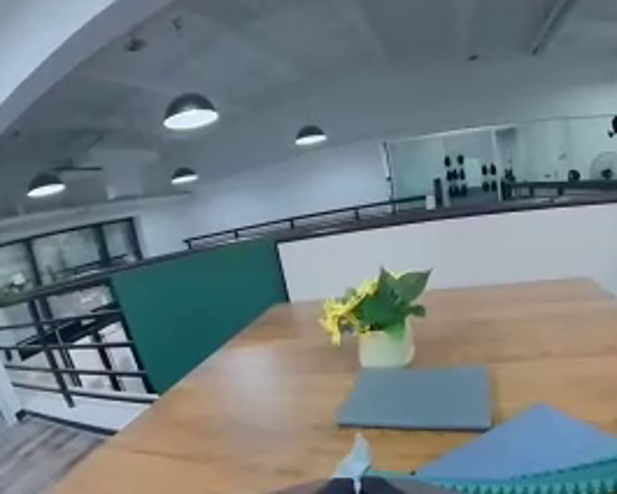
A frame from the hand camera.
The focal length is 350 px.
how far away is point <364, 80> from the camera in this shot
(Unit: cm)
502.4 centimetres
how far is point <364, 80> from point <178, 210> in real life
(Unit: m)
3.664 metres
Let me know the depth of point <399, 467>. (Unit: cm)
34.8 centimetres
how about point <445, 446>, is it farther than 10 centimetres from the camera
yes
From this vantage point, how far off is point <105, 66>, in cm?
343.5 centimetres
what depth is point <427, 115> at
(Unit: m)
4.830 metres
